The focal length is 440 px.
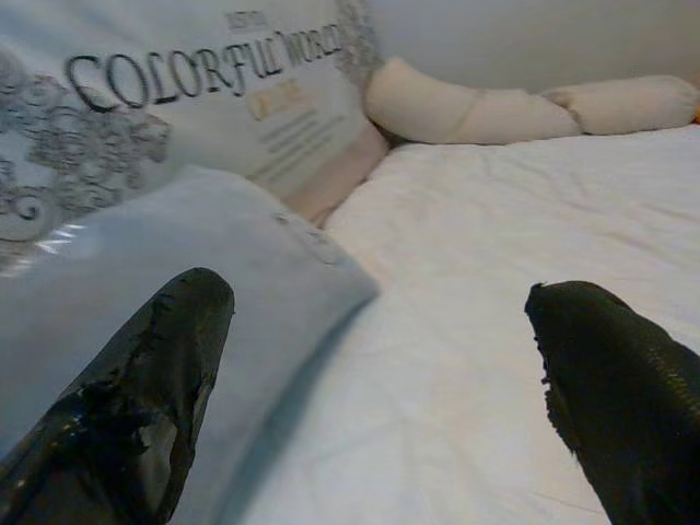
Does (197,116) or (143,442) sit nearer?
(143,442)

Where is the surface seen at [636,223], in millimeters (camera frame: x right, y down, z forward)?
(404, -50, 623)

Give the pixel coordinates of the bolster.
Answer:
(492, 104)

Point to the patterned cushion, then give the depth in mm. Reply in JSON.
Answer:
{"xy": [165, 98], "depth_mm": 517}

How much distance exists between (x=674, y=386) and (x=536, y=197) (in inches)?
29.42

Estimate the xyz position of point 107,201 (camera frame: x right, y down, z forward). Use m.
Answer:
(-0.233, -0.056, 0.432)

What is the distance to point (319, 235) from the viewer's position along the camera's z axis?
444mm

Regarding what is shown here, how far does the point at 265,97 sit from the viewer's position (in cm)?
69.9

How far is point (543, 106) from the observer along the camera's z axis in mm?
1027

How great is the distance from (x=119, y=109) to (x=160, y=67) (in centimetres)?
9.3

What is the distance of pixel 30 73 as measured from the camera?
38.4cm

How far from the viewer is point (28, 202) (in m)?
0.369

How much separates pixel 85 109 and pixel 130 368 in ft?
1.477

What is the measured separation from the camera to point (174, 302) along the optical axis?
0.081 m

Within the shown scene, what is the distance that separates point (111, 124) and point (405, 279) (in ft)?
1.204

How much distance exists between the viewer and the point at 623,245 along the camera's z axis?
575 mm

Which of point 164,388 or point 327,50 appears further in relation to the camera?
point 327,50

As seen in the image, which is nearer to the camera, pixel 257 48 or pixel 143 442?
pixel 143 442

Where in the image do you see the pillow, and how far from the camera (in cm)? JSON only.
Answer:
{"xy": [257, 279], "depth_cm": 34.2}

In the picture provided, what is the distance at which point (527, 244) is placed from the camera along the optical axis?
1.996ft
